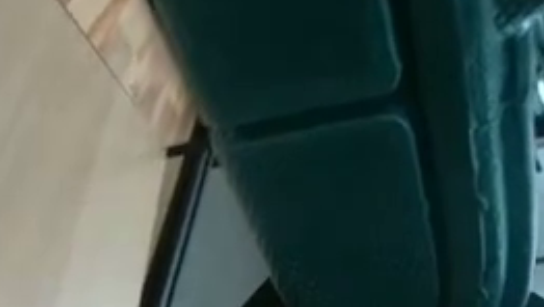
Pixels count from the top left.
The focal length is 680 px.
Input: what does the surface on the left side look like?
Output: it's a plain, pale beige surface that looks blurry.
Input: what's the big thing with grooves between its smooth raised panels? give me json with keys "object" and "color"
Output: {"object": "grooved, padded-looking item, possibly a shoe sole", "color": "dark green"}
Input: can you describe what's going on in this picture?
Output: a dark green item with grooved panels is very close to the camera and fills much of the view. behind it on the left there's a blurry pale tan surface, a bit of wood-look patterning and a dark bar. the shot is tilted and a bit blurry, so the background is hard to make out.
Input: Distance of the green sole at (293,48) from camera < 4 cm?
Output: no
